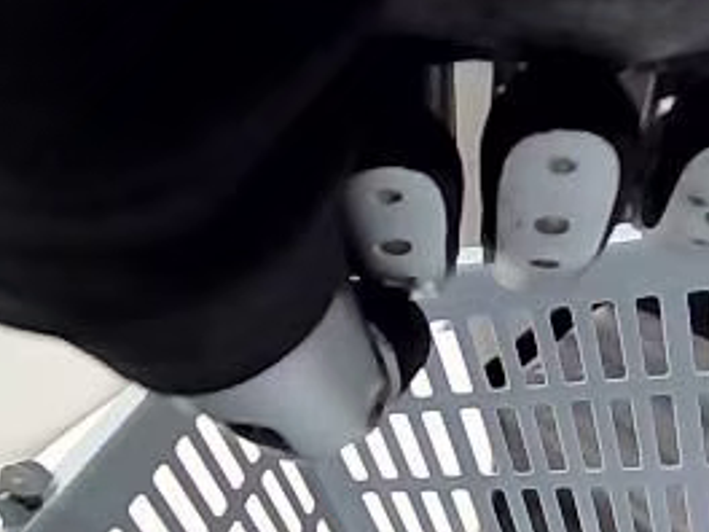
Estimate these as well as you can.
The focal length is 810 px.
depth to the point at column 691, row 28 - 6.6 cm
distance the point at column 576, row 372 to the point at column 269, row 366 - 24.0 cm
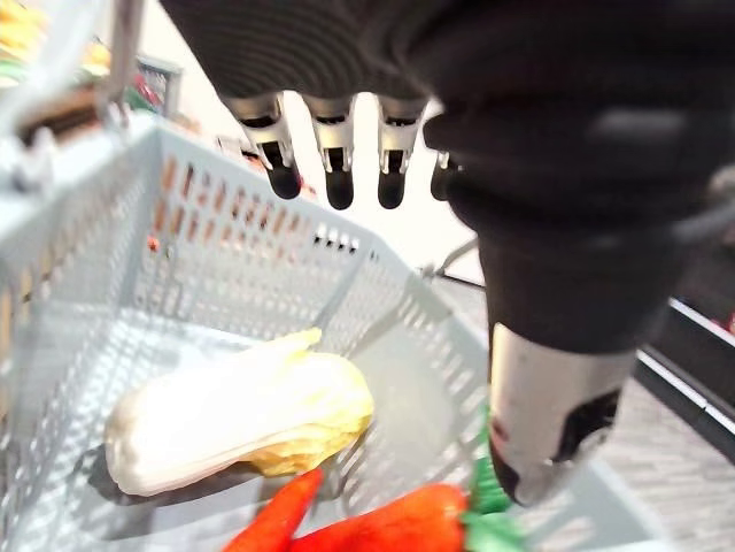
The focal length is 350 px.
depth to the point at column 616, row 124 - 4.9 cm
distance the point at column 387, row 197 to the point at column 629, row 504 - 16.6 cm
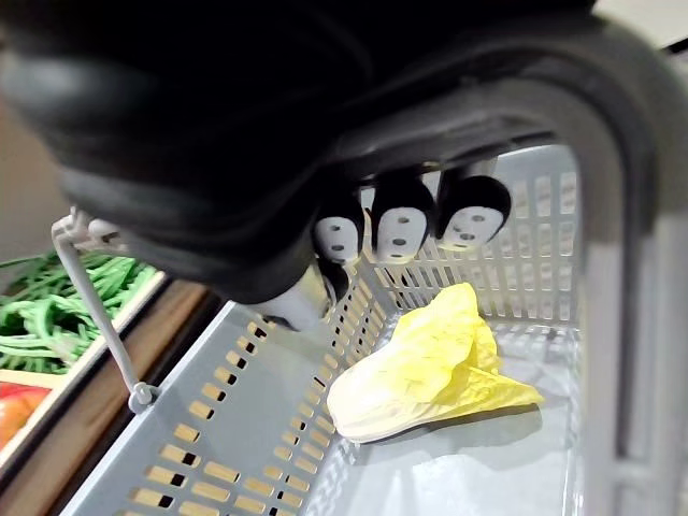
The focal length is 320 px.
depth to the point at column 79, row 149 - 5.1 cm
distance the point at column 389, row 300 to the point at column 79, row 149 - 36.1 cm
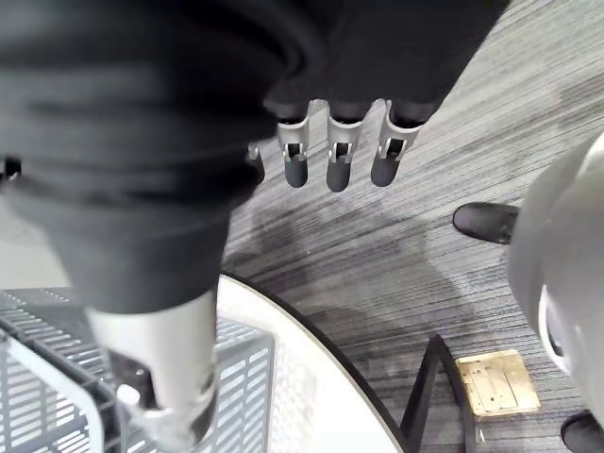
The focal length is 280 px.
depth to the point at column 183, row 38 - 4.3 cm
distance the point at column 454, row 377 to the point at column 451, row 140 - 45.1 cm
